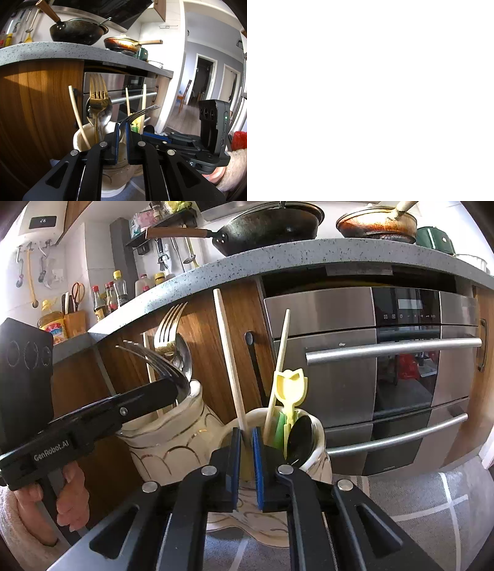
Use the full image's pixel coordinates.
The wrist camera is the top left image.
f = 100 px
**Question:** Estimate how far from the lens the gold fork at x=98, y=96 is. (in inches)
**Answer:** That's 4.7 inches.

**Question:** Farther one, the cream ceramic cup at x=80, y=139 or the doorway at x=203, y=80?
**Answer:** The doorway, I'd say.

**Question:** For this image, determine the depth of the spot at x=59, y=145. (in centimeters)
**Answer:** The spot at x=59, y=145 sits about 28.4 centimeters away.

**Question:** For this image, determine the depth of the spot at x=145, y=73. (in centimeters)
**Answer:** Maybe 74.0 centimeters.

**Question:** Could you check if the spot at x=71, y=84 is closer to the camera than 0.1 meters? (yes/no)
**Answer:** no

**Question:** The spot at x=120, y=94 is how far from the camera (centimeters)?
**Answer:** About 45.6 centimeters.

